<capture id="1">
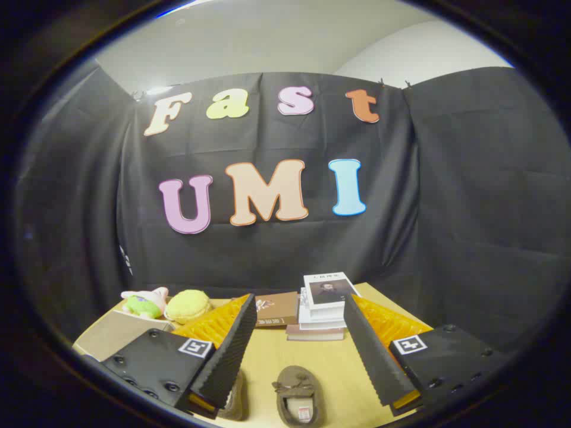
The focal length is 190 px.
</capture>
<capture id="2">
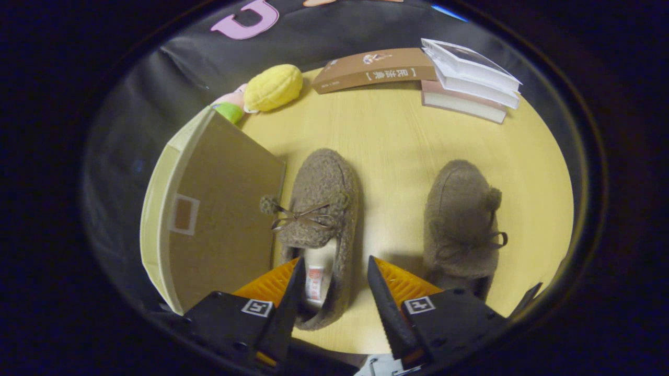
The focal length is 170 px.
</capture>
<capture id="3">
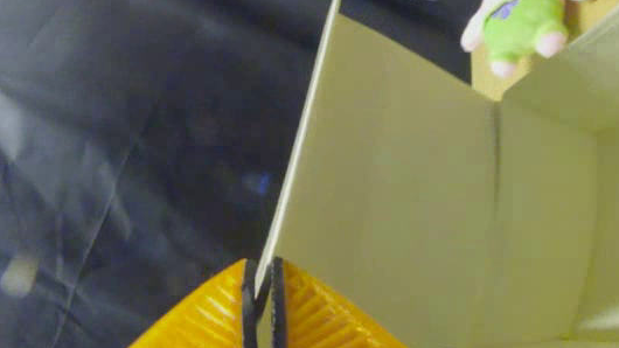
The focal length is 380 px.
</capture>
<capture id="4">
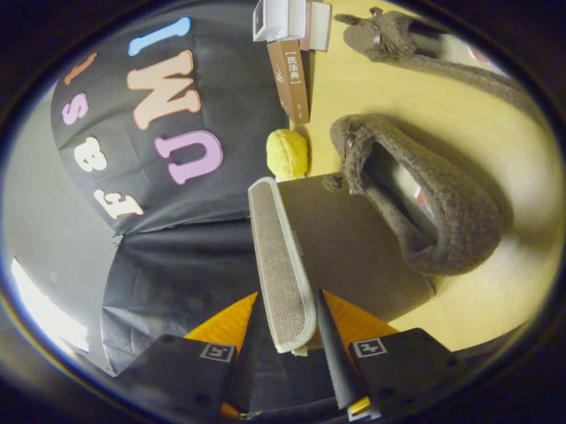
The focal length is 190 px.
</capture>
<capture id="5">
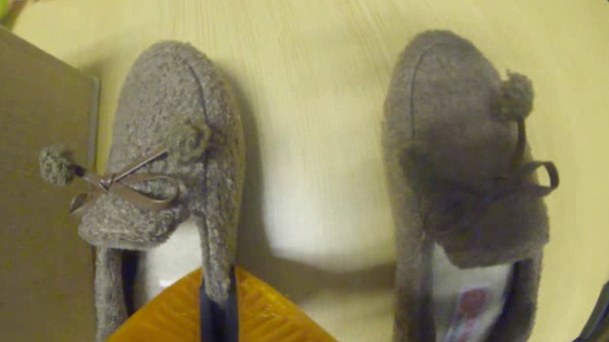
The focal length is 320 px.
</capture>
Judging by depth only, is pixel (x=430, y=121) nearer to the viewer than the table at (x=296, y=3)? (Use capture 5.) yes
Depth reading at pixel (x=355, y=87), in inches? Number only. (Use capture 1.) 35.9
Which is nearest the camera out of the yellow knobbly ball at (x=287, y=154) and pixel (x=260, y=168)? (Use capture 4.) yellow knobbly ball at (x=287, y=154)
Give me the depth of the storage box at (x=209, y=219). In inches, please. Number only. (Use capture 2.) 5.6
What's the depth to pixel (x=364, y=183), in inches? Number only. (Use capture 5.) 7.4
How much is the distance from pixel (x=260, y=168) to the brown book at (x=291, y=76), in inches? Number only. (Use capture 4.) 25.7
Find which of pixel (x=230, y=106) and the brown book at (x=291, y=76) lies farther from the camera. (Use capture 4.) pixel (x=230, y=106)
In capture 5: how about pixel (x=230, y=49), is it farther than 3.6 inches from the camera yes
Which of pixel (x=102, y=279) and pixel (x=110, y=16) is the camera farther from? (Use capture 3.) pixel (x=110, y=16)
